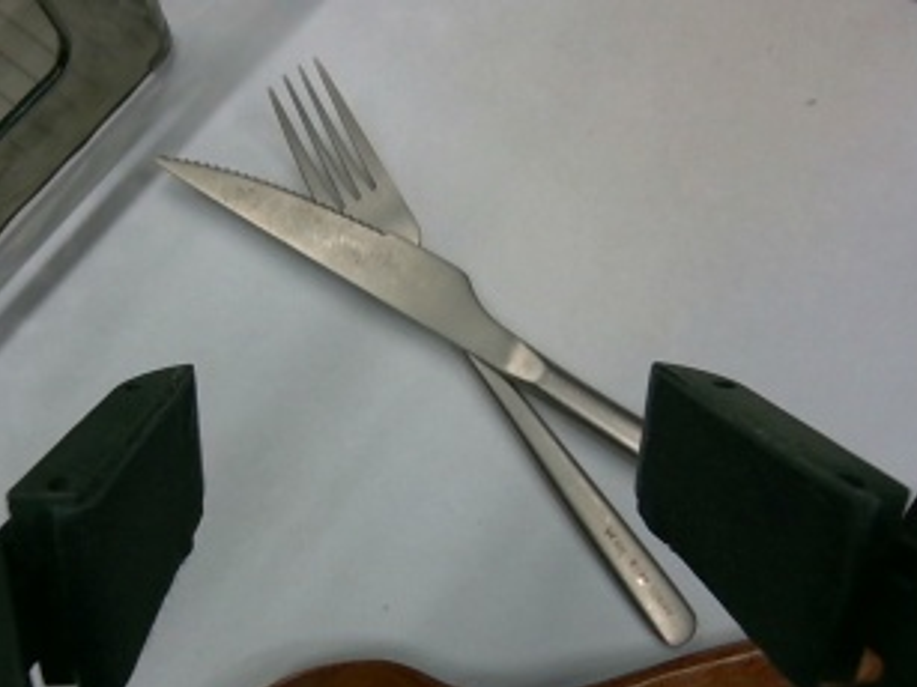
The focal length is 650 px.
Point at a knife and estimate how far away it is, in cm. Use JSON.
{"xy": [389, 267], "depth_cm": 19.1}
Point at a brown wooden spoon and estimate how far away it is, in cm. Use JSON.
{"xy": [721, 676], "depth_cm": 17.6}
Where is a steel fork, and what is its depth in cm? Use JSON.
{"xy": [350, 183], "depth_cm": 20.1}
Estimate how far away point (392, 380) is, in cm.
19.1
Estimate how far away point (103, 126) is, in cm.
20.0
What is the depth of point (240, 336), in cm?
19.1
